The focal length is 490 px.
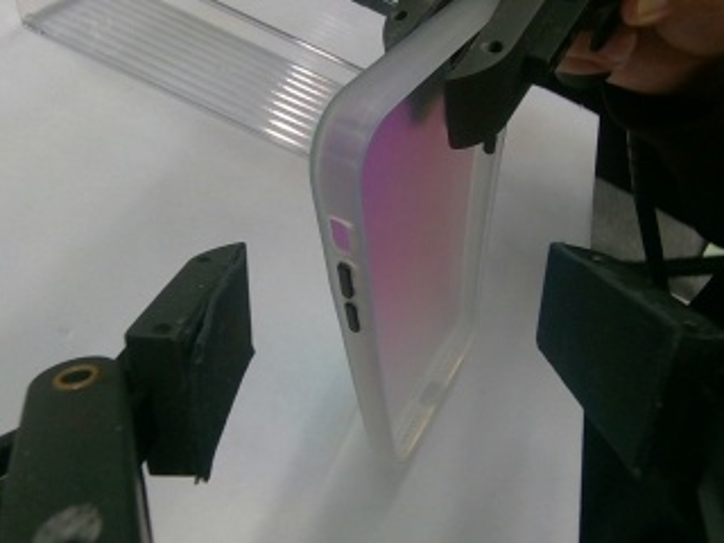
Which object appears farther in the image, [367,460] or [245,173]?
[245,173]

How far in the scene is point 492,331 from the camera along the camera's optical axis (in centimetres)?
27.8

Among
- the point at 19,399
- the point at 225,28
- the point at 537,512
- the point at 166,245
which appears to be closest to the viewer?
the point at 19,399

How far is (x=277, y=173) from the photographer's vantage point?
0.299 metres

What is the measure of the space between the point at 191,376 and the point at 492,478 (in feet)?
0.641

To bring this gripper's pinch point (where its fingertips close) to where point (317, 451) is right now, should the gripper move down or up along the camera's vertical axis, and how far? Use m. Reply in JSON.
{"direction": "down", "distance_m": 0.071}

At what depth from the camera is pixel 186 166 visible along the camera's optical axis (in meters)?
0.281

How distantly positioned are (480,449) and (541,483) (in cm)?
3.3

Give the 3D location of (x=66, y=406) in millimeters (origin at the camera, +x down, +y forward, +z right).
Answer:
(17, 62, -38)

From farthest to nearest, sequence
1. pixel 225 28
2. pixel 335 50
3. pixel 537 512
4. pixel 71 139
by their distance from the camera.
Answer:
1. pixel 335 50
2. pixel 225 28
3. pixel 71 139
4. pixel 537 512

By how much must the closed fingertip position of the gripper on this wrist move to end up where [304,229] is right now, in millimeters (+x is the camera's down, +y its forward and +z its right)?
(-30, 168, -40)

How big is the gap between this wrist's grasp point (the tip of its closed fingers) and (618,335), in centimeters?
4.8

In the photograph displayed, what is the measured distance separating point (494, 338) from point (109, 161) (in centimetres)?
23.6

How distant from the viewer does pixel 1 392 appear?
0.186 meters

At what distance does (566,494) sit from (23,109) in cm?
35.2

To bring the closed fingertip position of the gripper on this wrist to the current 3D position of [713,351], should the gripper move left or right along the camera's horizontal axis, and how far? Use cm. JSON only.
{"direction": "right", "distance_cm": 4.3}

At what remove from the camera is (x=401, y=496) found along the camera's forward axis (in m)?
0.211

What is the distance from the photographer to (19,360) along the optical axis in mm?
194

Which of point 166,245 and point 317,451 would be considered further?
point 166,245

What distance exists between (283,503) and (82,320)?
0.118 meters

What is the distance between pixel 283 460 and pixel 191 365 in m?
0.147

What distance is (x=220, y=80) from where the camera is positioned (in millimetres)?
331

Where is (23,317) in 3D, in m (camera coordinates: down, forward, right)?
(0.020, 0.204, -0.146)

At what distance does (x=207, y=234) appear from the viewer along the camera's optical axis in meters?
0.258

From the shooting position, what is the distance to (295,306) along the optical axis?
249 mm

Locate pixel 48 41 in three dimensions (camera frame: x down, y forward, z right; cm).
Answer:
(-14.8, 30.5, -20.2)

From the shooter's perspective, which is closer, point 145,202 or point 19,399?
point 19,399
